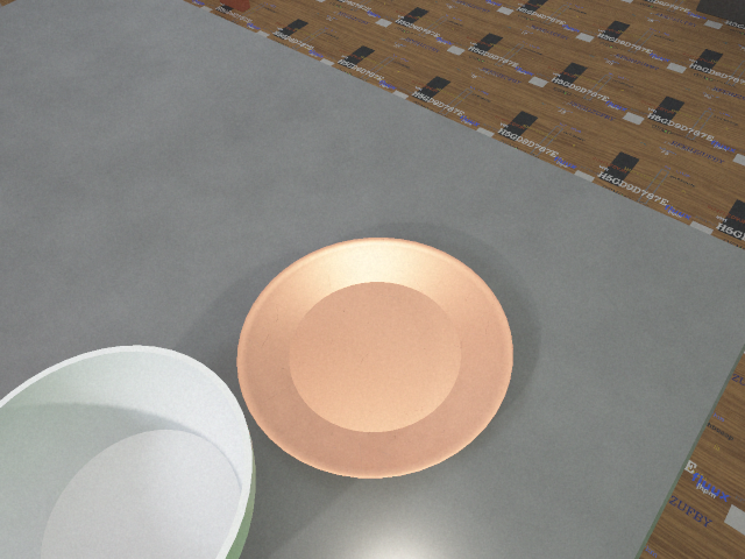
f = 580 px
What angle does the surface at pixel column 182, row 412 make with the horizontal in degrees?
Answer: 71 deg.
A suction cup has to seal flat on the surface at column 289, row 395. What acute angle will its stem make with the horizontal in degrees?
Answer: 69 deg.
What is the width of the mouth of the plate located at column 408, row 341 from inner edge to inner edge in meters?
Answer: 0.158 metres.
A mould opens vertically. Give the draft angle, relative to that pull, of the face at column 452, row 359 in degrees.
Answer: 90 deg.
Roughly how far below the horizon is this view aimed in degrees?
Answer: 53 deg.
